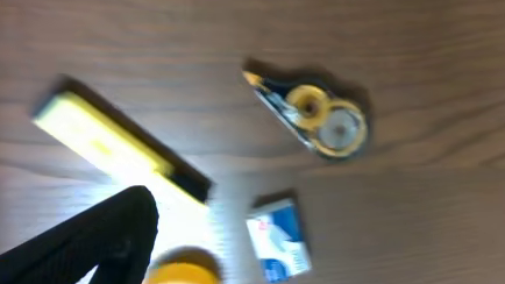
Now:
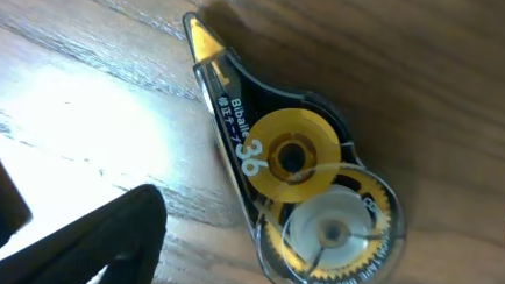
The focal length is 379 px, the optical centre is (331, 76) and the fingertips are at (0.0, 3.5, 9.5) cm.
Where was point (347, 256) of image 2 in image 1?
[350, 138]
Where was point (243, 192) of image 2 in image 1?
[296, 129]
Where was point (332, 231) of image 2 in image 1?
[340, 130]
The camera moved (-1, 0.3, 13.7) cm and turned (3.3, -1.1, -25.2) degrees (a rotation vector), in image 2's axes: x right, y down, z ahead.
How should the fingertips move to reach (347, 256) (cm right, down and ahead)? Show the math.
Same point in image 1: (350, 138)
Lens distortion: small
Corrected for the turn = (350, 138) rotated by (-3.3, 1.1, 25.2) degrees = (324, 164)
Disparity in y = 164 - 256 = -92 px
Pixels from centre = 164 - 76 = 88 px
Depth = (focal length * move down - pixels from centre * move ahead) / disparity = (379 * 0.3 - 88 * 13.7) / (-92) = (113.7 - 1205.6) / (-92) = -1091.9 / (-92) = 11.9 cm
Right of the camera = (x - centre x) * depth / focal length = (347 - 331) * 11.9 / 379 = 0.5 cm
Down from the camera = (y - centre y) * depth / focal length = (256 - 76) * 11.9 / 379 = 5.7 cm
From the fingertips = (right, down, depth) - fingertips = (0.5, 5.7, 11.9) - (0.0, 3.5, 9.5) = (0.5, 2.2, 2.4) cm
If I closed now, would that point be between the fingertips? no
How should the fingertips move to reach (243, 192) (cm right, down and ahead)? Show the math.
Same point in image 1: (296, 129)
Lens distortion: small
Corrected for the turn = (296, 129) rotated by (-3.3, 1.1, 25.2) degrees = (279, 132)
Disparity in y = 132 - 192 = -60 px
Pixels from centre = 132 - 76 = 56 px
Depth = (focal length * move down - pixels from centre * move ahead) / disparity = (379 * 0.3 - 56 * 13.7) / (-60) = (113.7 - 767.2) / (-60) = -653.5 / (-60) = 10.9 cm
Right of the camera = (x - centre x) * depth / focal length = (243 - 331) * 10.9 / 379 = -2.5 cm
Down from the camera = (y - centre y) * depth / focal length = (192 - 76) * 10.9 / 379 = 3.3 cm
From the fingertips = (right, down, depth) - fingertips = (-2.5, 3.3, 10.9) - (0.0, 3.5, 9.5) = (-2.5, -0.2, 1.4) cm
If I closed now, would that point be between the fingertips? maybe
